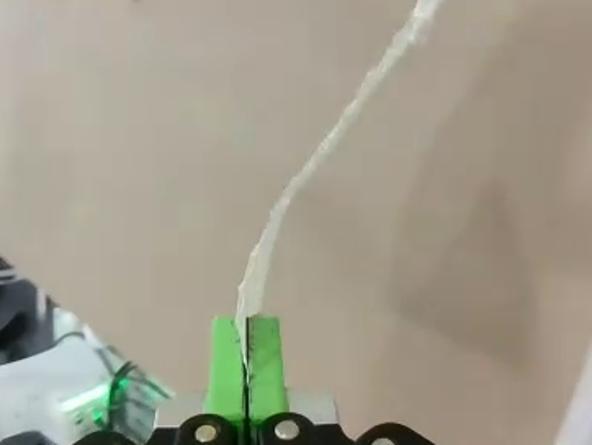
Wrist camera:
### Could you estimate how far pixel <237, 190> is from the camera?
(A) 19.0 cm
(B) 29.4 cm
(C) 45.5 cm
(C)

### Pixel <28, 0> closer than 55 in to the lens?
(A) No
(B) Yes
(B)

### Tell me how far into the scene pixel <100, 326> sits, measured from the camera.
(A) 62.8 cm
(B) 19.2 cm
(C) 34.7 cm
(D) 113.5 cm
(A)

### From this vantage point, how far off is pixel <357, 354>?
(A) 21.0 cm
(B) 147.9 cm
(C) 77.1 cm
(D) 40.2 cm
(D)

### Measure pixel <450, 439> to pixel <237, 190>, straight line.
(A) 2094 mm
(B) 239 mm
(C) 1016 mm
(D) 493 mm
(B)

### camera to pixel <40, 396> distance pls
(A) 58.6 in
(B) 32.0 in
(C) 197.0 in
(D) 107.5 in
(B)

